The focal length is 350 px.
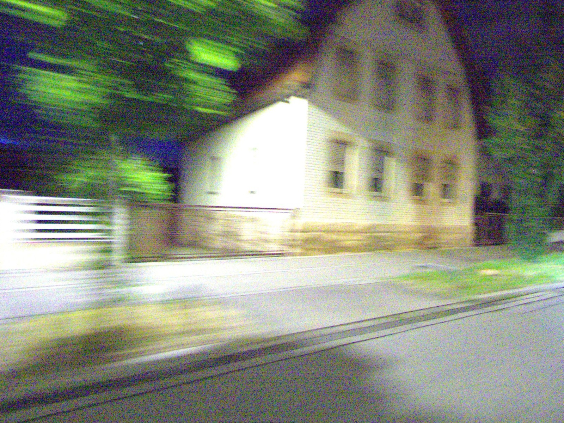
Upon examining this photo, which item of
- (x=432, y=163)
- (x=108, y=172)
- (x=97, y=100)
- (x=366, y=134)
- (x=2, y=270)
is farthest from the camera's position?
(x=432, y=163)

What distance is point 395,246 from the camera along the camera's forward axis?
12.6 meters

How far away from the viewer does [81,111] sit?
3.57m

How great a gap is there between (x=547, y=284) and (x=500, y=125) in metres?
4.30

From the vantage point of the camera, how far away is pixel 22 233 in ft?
22.1

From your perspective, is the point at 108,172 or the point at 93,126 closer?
the point at 93,126

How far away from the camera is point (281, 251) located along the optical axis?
10360mm

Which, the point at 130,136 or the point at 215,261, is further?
the point at 215,261

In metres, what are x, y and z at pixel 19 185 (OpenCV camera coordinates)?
(-16.53, -1.57, 21.20)

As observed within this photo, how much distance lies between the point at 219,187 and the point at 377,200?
650 centimetres

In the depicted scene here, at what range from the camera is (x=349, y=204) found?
11.4 metres

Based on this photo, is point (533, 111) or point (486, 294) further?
point (533, 111)

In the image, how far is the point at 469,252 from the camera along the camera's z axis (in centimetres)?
1248

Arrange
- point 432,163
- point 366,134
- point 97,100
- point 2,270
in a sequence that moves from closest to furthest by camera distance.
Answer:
1. point 97,100
2. point 2,270
3. point 366,134
4. point 432,163

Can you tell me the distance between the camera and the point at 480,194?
23173 millimetres

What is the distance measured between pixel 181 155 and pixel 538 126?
15.8 m

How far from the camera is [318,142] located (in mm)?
10635

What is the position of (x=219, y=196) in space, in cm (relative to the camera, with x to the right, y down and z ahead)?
(-267, -62, 1467)

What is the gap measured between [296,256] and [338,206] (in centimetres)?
242

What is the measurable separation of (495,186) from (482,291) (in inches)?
815

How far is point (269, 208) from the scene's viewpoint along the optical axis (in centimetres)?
1123

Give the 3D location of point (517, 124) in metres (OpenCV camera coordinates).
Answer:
(5.76, -2.05, 8.79)

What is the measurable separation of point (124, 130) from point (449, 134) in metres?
13.7
